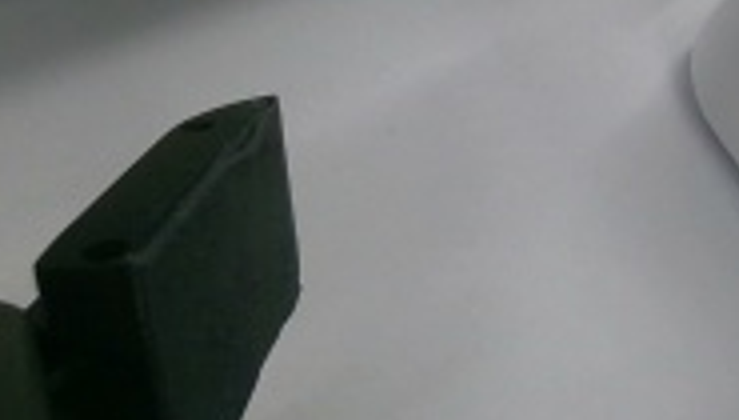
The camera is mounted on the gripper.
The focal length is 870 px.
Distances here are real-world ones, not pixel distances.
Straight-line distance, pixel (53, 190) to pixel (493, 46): 10 centimetres.
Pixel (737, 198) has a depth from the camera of 21 centimetres.
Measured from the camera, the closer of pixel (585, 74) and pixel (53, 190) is pixel (53, 190).
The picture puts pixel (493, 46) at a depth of 21 centimetres.
